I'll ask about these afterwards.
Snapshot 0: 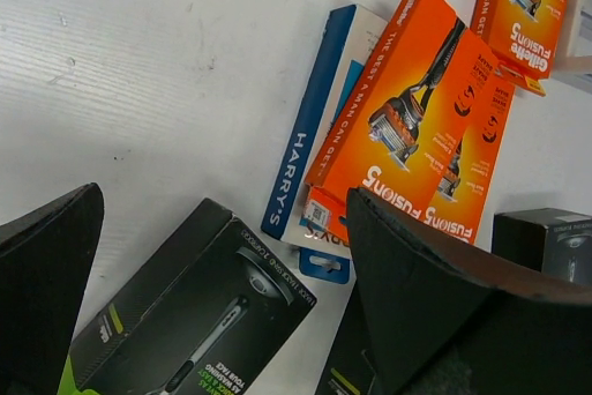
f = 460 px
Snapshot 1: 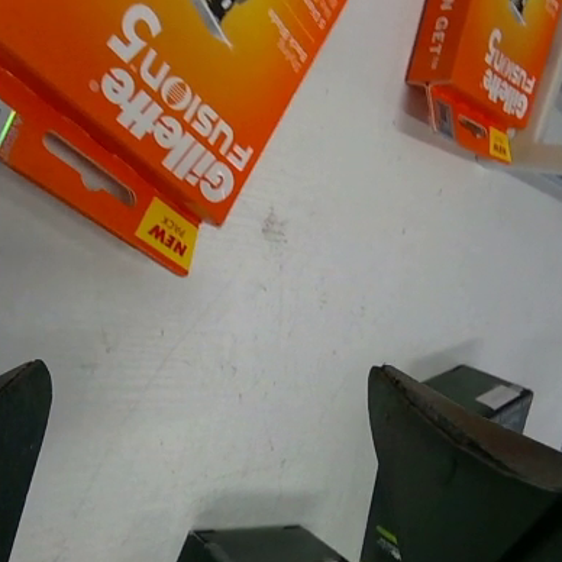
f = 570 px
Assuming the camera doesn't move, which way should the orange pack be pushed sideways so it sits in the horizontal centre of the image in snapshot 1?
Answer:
right
